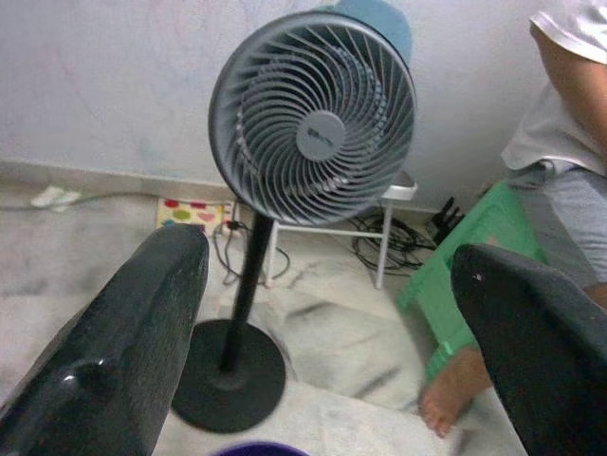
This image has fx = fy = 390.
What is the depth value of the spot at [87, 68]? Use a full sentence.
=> The camera sees the spot at [87, 68] at a depth of 100.6cm.
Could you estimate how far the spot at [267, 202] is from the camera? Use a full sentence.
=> The camera's distance to the spot at [267, 202] comes out to 50.4cm.
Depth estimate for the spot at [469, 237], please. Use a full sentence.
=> The distance from the camera to the spot at [469, 237] is 103.0cm.
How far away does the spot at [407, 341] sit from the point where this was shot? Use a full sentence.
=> The depth of the spot at [407, 341] is 113.2cm.
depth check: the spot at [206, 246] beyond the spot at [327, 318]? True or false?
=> False.
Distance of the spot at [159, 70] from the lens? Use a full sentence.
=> The depth of the spot at [159, 70] is 106.4cm.
